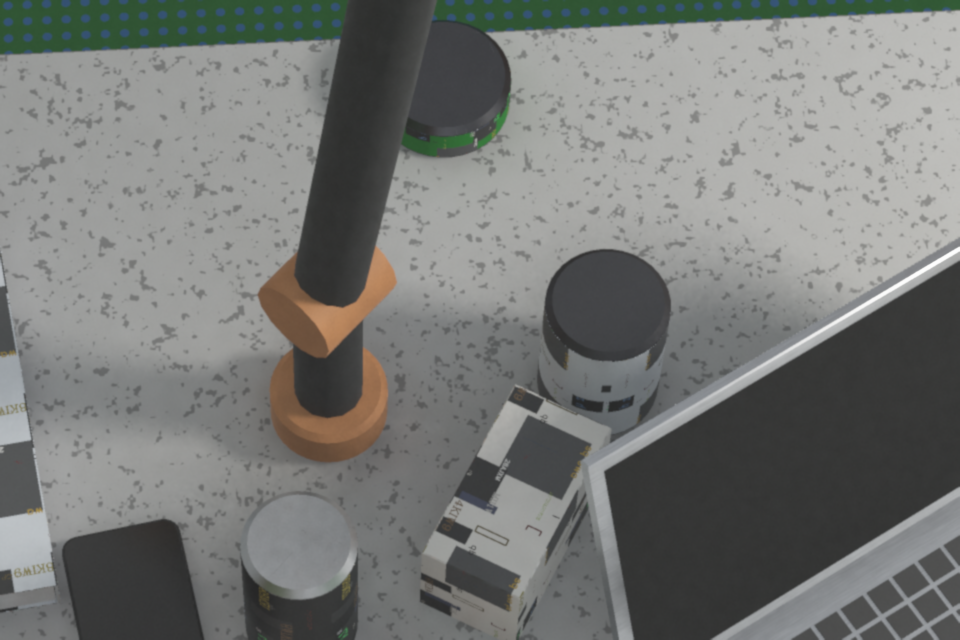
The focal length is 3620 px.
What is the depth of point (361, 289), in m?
2.026
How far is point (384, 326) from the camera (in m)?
2.226
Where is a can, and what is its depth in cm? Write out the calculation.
Position in the image: (604, 337)
Edges: (589, 417), (617, 250)
Span in the image = sqrt((617 - 589)**2 + (417 - 250)**2) = 169 px
Physical span ~ 10.6 cm
Distance from the camera = focal length * physical span / span in the image = 3620 * 10.6 / 169 = 227.1 cm
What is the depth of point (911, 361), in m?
2.058
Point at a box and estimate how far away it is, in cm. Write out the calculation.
Position in the image: (511, 516)
Edges: (458, 619), (569, 409)
Span in the image = sqrt((569 - 458)**2 + (619 - 409)**2) = 238 px
Physical span ~ 14.0 cm
Distance from the camera = focal length * physical span / span in the image = 3620 * 14.0 / 238 = 212.9 cm
